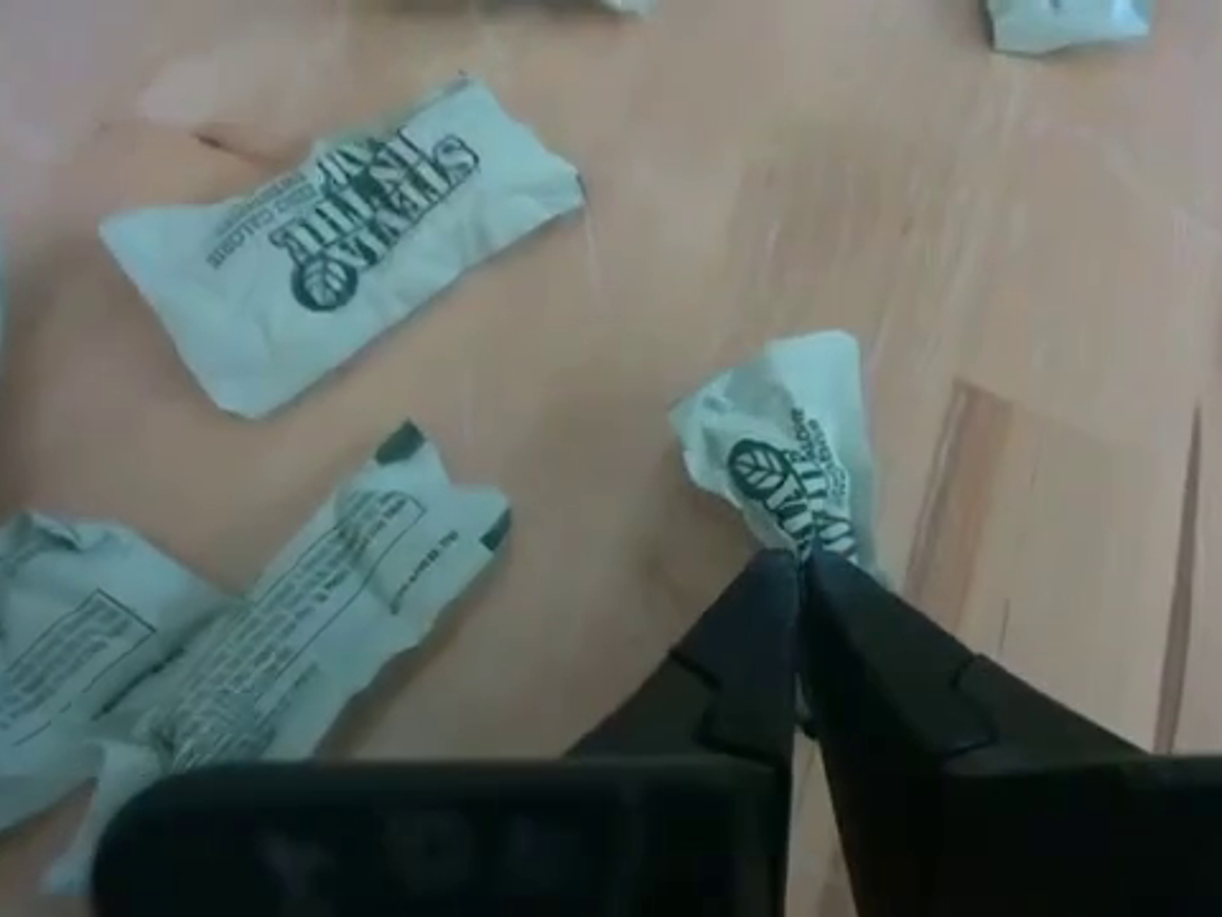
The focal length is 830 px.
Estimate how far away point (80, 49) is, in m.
0.120
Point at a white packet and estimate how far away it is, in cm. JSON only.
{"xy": [281, 271], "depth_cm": 10.9}
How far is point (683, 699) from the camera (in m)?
0.067
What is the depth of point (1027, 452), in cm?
13.3
